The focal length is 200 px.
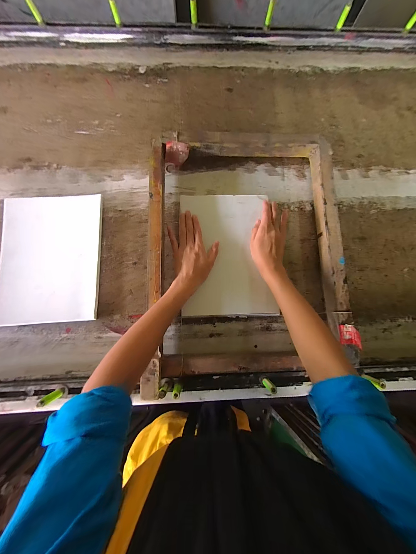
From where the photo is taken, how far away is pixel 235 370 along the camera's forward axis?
367 mm

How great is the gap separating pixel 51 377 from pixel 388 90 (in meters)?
1.062

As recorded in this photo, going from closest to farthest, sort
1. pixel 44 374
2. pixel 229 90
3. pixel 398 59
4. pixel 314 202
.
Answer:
pixel 44 374, pixel 314 202, pixel 229 90, pixel 398 59

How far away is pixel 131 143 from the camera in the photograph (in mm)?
482

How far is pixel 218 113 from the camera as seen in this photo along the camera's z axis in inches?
19.74

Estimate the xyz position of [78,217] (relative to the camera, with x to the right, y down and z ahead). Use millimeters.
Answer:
(-285, -131, 437)

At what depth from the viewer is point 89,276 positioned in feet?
1.393

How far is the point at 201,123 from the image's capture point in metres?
0.498

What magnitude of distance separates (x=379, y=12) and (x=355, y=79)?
0.510m

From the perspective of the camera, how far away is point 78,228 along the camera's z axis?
1.428 ft

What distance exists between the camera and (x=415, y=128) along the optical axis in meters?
0.529

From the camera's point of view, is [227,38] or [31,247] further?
[227,38]

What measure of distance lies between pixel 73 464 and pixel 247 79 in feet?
2.622

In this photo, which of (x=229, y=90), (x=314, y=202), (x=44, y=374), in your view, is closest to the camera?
(x=44, y=374)

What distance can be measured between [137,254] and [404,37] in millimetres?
920

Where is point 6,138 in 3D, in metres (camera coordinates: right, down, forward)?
(-0.475, -0.326, 0.471)

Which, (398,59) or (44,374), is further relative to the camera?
(398,59)

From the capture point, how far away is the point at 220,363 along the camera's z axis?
36.8 centimetres

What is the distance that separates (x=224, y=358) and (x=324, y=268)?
28.3cm

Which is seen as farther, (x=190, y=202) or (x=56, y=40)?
(x=56, y=40)

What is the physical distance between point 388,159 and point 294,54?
39.1 cm

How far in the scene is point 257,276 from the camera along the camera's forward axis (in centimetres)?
43.0

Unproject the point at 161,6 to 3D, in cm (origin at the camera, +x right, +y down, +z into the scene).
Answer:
(-16.3, -94.3, 69.4)
